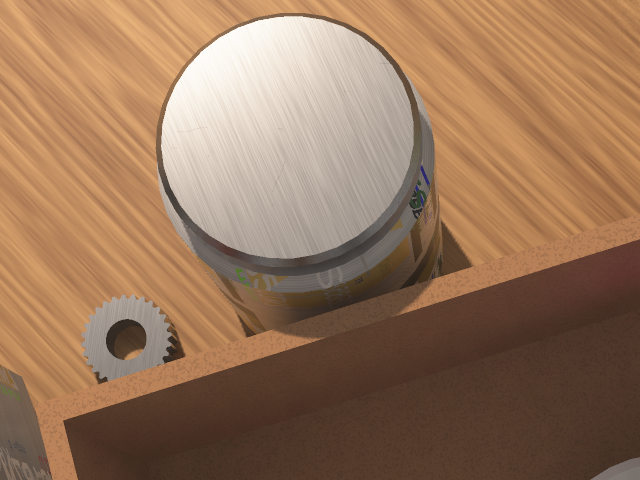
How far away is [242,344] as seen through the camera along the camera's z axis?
44.1 centimetres

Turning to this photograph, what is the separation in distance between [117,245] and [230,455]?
0.301 feet

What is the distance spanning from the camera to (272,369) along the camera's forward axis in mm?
459

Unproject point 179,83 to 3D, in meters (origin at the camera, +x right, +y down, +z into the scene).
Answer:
(-0.040, -0.045, 0.439)

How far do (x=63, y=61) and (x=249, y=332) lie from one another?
133 millimetres

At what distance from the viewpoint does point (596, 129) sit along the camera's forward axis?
57.1 centimetres

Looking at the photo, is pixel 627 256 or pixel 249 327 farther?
pixel 249 327

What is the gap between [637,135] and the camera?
1.865 feet

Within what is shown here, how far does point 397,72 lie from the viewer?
1.422ft

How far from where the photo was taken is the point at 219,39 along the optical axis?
44.1 cm

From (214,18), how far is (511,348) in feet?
0.571

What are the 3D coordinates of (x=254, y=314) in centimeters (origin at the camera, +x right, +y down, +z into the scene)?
(-2.1, 2.4, 49.4)

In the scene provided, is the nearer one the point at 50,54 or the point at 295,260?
the point at 295,260

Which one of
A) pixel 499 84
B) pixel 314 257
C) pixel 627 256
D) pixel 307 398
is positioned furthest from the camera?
pixel 499 84

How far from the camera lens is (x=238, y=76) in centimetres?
43.7

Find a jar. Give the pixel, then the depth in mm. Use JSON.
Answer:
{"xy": [300, 169], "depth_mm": 429}

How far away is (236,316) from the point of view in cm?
56.6

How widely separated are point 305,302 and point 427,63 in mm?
162
